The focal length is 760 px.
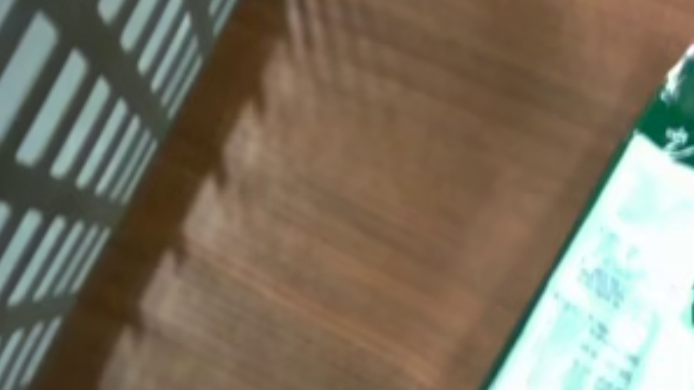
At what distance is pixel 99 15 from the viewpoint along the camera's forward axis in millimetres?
196

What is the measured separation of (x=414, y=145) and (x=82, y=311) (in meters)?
0.160

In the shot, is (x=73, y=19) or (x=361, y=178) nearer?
(x=73, y=19)

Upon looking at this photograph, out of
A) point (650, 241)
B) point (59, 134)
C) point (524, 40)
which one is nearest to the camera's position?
point (59, 134)

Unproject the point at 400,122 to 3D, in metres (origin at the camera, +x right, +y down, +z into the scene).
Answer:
(0.023, -0.032, 0.336)

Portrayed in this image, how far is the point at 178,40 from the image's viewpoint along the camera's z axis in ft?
0.911

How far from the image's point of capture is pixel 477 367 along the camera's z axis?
0.321 meters

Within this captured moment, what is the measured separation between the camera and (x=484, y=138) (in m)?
0.335

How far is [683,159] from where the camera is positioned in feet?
1.074

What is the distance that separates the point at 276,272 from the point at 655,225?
161mm

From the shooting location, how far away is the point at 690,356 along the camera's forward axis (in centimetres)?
28.6

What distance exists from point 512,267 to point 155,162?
0.529 ft

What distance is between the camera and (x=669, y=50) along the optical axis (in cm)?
34.2

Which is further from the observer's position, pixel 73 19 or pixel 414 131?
pixel 414 131

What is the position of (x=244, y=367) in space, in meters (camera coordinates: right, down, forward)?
(-0.043, 0.072, 0.321)

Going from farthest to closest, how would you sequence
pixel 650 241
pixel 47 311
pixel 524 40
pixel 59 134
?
pixel 524 40, pixel 650 241, pixel 47 311, pixel 59 134

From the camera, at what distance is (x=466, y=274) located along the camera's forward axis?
0.327 meters

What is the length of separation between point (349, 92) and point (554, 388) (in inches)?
5.96

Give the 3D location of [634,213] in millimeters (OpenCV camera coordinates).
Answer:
(121, 8, 322)

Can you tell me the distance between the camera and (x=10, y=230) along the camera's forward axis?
20.6 centimetres

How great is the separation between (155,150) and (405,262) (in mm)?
117

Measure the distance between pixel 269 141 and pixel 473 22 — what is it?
4.21 inches

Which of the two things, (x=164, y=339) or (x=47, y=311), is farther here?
(x=164, y=339)
